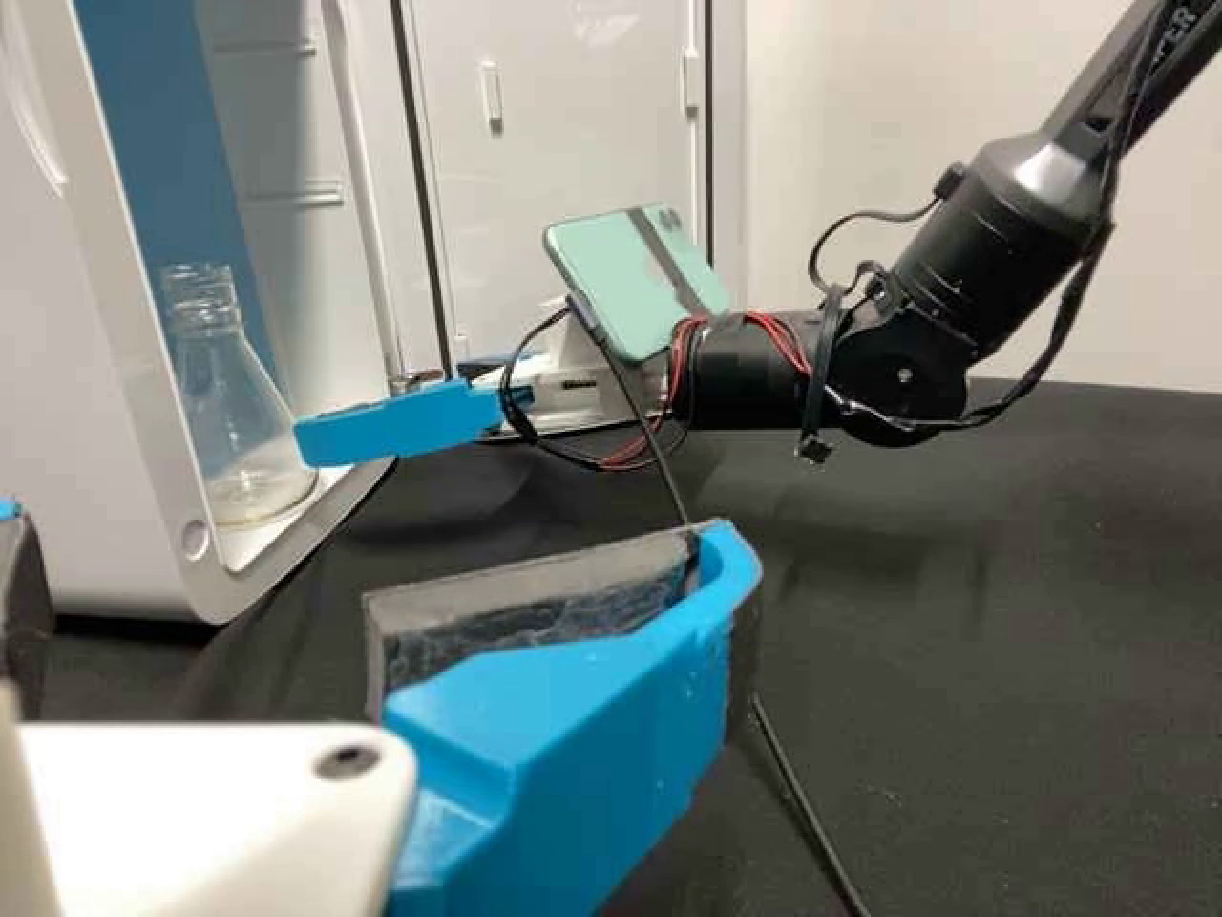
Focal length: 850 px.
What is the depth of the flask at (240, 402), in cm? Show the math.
Actual size ≈ 14.7 cm
Edges: (205, 263), (269, 517)
Size in pixels = √((269 - 205)² + (517 - 263)²) = 262 px
Distance from the camera = focal length × actual size / size in pixels = 850 × 14.7 / 262 = 47.7 cm
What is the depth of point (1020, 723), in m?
0.348
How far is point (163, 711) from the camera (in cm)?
38.2
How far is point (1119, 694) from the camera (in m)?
0.361
